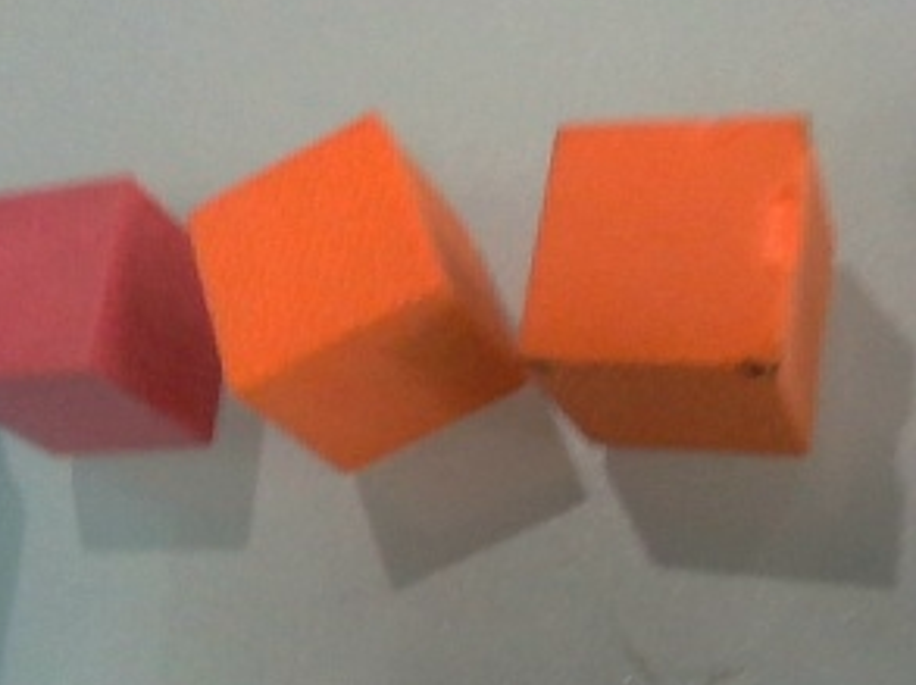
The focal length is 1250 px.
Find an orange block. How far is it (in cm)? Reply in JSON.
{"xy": [364, 333], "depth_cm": 30.1}
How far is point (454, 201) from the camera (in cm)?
38.1
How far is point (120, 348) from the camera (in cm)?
33.9
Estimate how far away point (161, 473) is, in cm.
38.5
